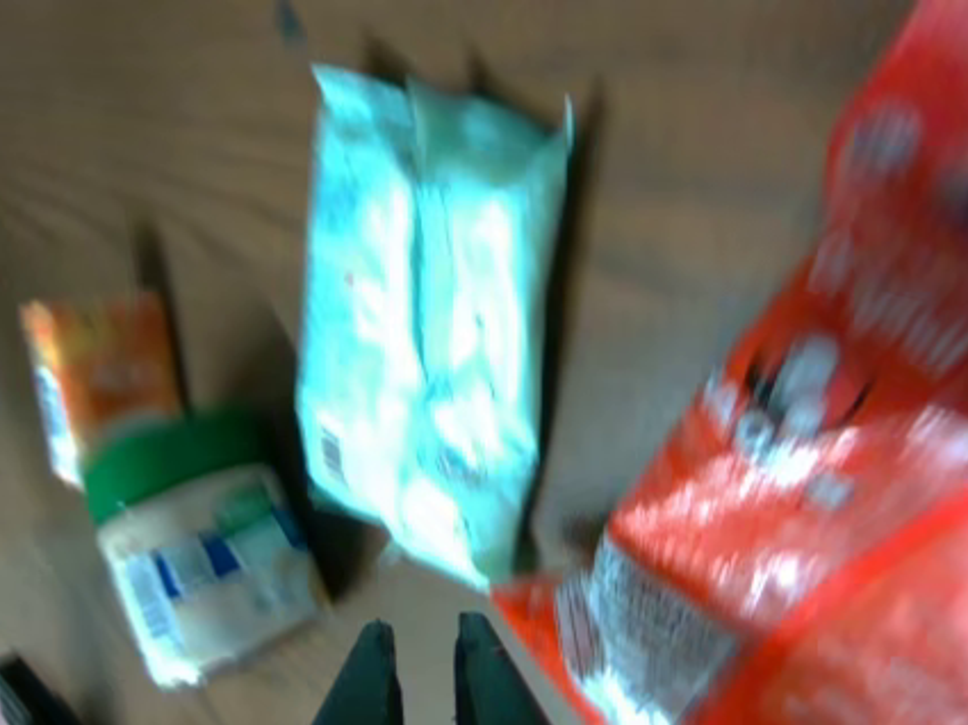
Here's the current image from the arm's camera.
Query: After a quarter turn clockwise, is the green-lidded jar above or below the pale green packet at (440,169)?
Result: above
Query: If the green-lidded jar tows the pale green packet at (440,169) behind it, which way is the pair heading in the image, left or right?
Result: left
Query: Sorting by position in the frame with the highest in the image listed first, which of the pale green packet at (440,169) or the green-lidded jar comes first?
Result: the pale green packet
